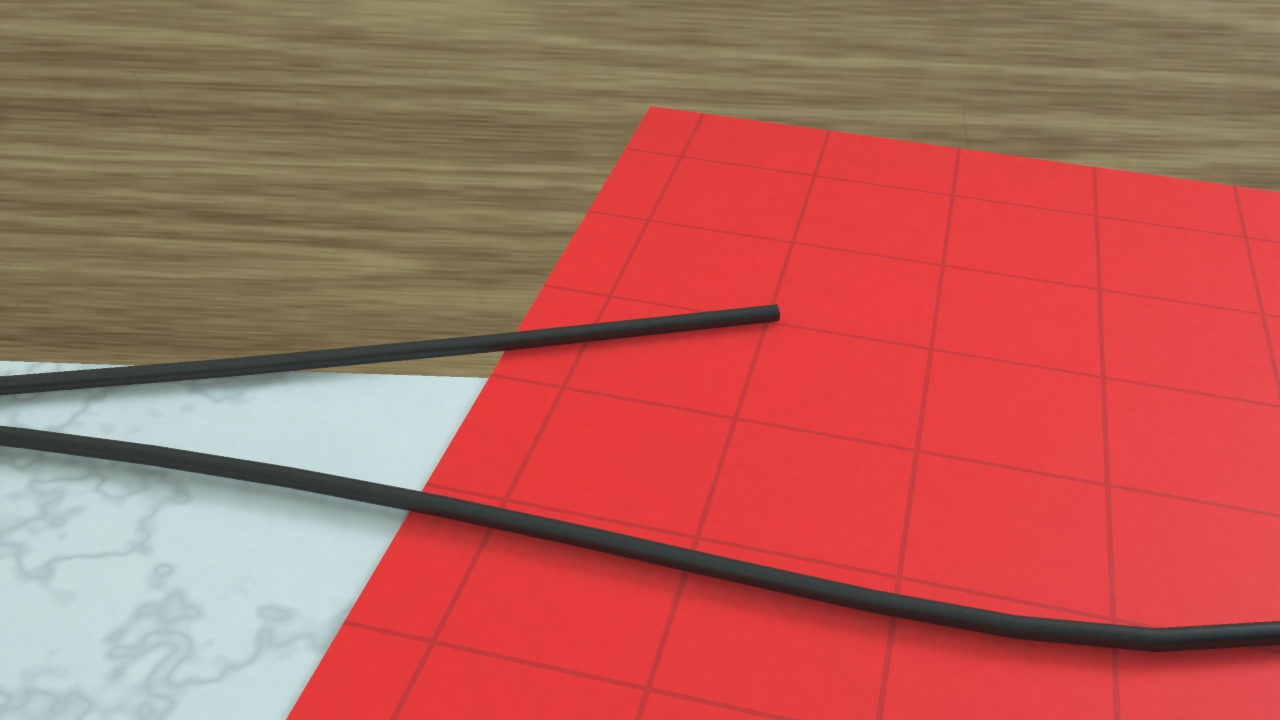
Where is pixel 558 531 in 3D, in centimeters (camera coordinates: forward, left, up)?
(20.0, 1.2, -2.5)

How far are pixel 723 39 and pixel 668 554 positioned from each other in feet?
1.371

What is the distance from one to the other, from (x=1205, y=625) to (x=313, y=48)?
48.5 cm

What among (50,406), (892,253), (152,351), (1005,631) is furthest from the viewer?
(152,351)

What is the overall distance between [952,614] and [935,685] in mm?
11

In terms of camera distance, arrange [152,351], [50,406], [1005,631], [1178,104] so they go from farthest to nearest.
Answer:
[152,351] > [1178,104] > [50,406] > [1005,631]

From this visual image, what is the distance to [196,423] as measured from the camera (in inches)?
8.79

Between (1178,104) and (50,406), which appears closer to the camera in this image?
(50,406)

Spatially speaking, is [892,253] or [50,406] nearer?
[50,406]

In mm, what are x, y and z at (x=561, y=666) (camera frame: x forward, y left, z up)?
(182, 11, -41)

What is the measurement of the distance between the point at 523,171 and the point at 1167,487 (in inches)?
17.22

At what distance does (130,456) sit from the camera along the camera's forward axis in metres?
0.211

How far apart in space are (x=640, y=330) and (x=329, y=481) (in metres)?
0.065

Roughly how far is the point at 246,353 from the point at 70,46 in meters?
0.170

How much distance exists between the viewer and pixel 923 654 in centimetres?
18.6

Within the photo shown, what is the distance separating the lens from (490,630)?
0.187 m

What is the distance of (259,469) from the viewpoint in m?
0.209

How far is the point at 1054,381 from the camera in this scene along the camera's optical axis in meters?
0.239

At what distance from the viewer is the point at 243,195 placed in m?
0.627

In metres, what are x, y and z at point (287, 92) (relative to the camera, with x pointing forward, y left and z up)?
(0.597, 0.156, 0.119)

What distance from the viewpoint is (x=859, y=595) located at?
0.190 meters

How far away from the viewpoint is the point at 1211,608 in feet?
0.638

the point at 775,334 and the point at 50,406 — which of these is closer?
the point at 50,406
